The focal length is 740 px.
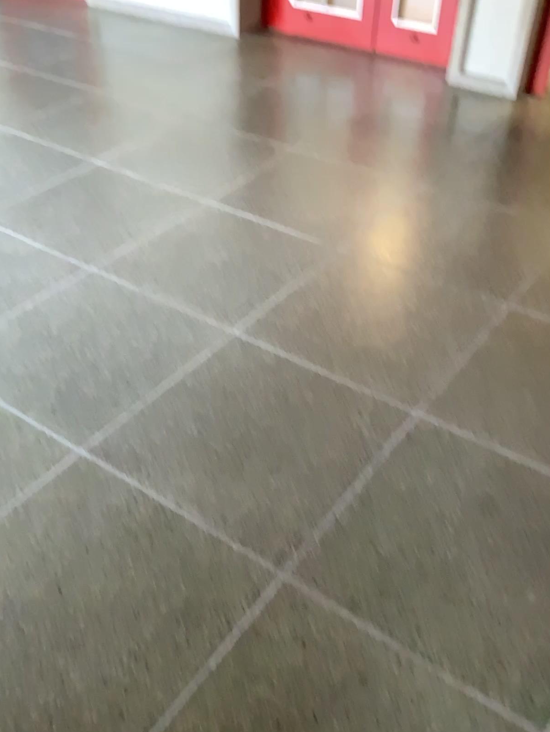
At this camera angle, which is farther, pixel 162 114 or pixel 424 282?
pixel 162 114

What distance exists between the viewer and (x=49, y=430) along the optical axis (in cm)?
207

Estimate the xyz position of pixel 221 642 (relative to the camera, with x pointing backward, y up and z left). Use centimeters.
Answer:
(-156, -59, 11)

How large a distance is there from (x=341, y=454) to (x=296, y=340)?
0.52 meters

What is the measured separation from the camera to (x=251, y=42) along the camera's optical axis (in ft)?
16.0

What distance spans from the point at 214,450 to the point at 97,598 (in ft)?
1.74

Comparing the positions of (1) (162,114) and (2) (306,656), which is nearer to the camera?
(2) (306,656)

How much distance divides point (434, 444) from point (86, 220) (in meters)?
1.78

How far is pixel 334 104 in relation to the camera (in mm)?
4180

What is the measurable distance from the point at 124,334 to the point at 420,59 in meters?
3.30

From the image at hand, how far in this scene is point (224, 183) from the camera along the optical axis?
3358 mm

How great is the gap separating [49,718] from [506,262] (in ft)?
7.36

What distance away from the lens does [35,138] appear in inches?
148

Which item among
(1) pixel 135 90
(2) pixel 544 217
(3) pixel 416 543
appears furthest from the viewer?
(1) pixel 135 90

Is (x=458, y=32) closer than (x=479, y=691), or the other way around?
(x=479, y=691)

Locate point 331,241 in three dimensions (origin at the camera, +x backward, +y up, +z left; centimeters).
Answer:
(-295, 50, -22)

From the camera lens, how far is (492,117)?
4.16 m

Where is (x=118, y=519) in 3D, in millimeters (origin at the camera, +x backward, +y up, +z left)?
(-1823, -383, 391)

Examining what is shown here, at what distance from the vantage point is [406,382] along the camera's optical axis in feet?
7.42

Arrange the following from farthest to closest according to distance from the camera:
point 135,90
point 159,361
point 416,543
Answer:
point 135,90, point 159,361, point 416,543

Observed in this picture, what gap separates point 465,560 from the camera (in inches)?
69.0

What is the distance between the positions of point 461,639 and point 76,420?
3.89 ft

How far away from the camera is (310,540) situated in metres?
1.78
